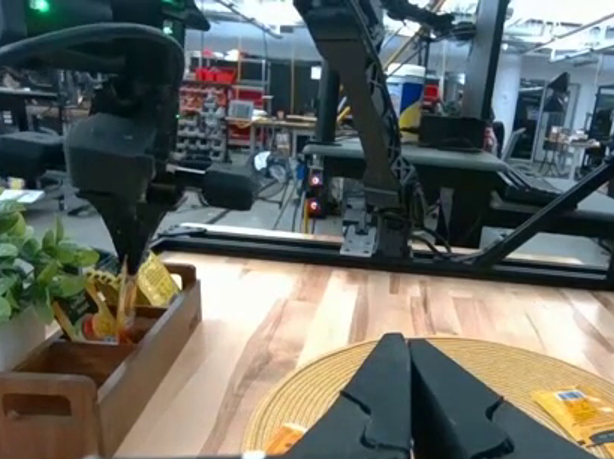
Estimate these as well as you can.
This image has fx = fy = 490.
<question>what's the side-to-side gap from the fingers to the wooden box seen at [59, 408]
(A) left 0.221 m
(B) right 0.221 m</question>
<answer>A</answer>
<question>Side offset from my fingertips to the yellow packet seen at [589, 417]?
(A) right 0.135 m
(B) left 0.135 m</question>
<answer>A</answer>
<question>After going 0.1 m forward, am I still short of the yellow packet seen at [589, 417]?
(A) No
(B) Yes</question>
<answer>B</answer>
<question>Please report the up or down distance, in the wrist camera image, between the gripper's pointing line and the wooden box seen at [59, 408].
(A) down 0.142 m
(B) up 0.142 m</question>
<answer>A</answer>
